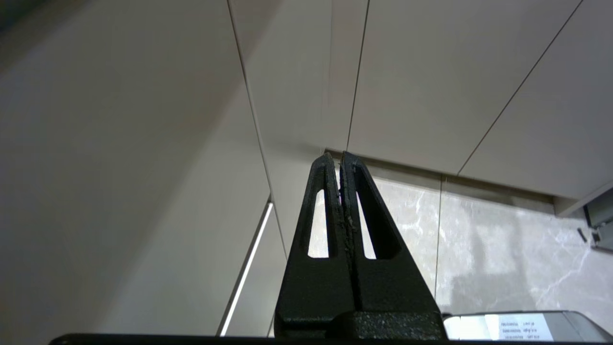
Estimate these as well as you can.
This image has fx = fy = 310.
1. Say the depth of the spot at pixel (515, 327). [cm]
52.5 cm
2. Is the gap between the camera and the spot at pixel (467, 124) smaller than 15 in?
no
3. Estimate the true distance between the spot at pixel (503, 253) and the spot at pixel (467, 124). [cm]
39.2 cm
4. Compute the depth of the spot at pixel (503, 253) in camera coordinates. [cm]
84.5 cm
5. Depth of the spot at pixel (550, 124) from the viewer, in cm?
64.7 cm
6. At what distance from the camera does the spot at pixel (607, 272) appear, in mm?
805 mm
